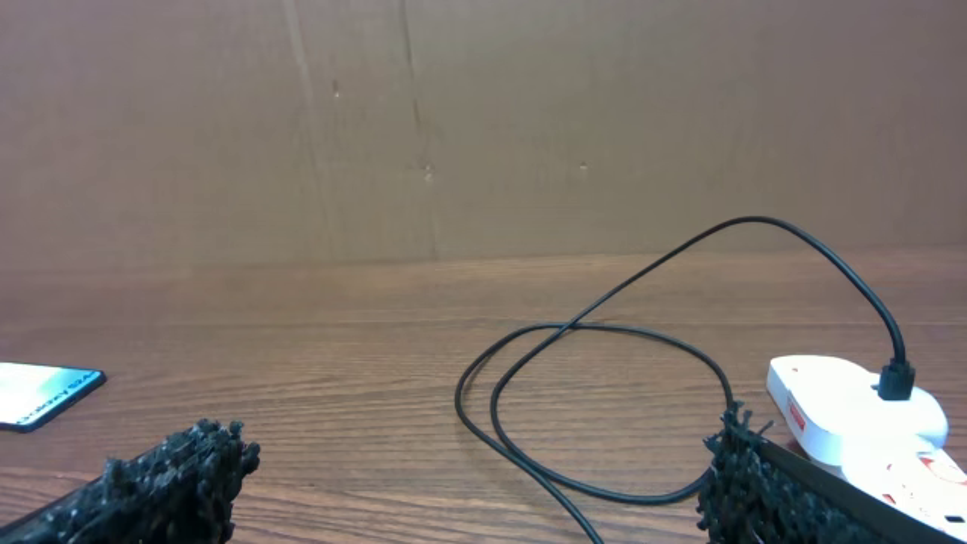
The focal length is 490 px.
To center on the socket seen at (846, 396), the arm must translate right.
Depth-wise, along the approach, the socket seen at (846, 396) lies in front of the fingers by 0.157 m.
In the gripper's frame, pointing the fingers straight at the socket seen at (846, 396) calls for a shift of 0.213 m right and 0.114 m down.
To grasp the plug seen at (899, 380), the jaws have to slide right.
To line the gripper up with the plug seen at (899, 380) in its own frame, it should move 0.229 m right and 0.093 m down.
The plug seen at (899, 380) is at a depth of 0.265 m.
